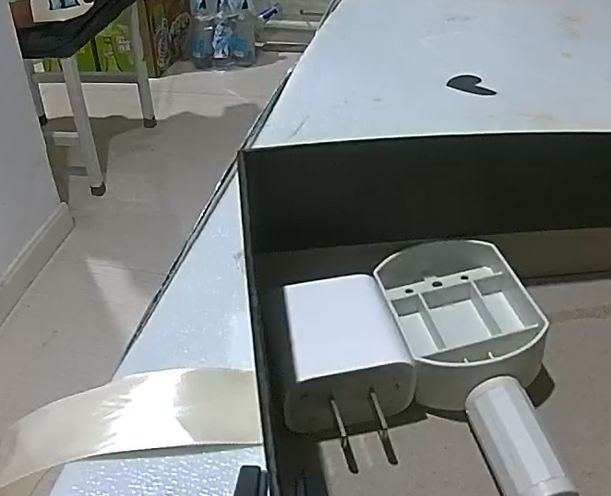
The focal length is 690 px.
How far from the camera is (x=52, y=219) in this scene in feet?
4.684

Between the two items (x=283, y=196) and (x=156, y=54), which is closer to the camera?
(x=283, y=196)

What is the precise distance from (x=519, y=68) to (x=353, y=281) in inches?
10.83

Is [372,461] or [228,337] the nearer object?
[372,461]

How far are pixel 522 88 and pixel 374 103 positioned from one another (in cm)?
10.0

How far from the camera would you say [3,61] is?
1189 mm

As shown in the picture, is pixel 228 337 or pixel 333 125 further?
pixel 333 125

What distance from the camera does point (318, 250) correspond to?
247 mm

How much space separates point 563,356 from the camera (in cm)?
23.6

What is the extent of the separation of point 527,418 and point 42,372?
114.9 centimetres

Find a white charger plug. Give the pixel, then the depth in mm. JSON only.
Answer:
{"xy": [339, 349], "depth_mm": 205}

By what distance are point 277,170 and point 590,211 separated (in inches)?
4.80

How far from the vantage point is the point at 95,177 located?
1.592 metres

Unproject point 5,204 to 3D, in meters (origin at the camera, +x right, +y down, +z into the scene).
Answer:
(-0.585, -0.096, 1.266)

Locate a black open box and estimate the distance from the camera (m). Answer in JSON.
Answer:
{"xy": [469, 165], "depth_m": 0.233}

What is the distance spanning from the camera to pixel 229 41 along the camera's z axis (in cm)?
212.2

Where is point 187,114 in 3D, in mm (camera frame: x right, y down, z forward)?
(-327, -378, 1900)

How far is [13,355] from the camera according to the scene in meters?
1.218

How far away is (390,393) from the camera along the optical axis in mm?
207
